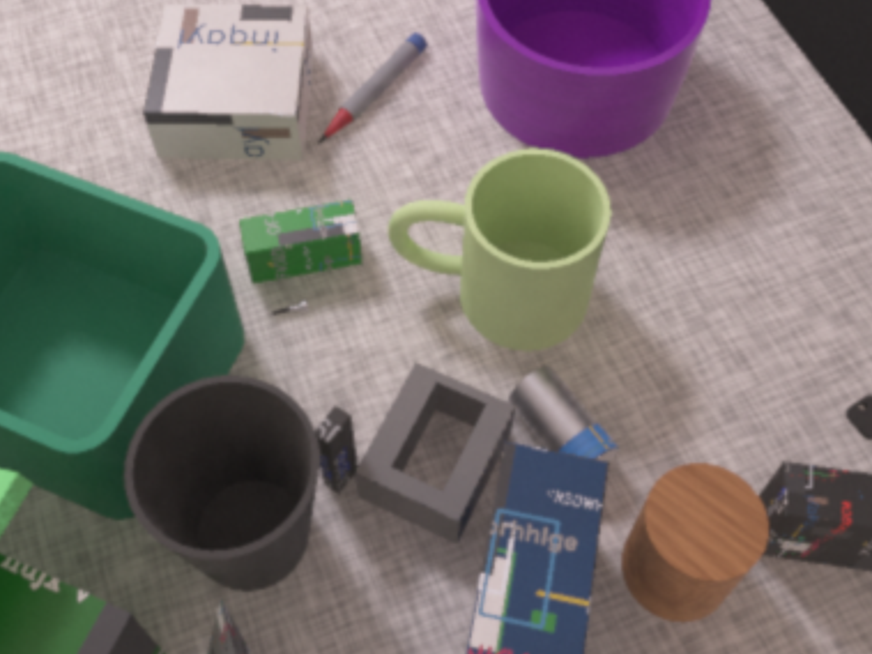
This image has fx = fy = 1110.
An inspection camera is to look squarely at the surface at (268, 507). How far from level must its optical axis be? Around 90°
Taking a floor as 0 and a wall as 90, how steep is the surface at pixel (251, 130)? Around 90°
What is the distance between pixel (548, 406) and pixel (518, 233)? Around 10.5 cm
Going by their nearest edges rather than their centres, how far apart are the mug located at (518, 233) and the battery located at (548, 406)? Around 1.8 cm
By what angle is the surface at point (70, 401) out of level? Around 0°
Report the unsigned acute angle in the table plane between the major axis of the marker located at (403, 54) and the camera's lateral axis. Around 54°
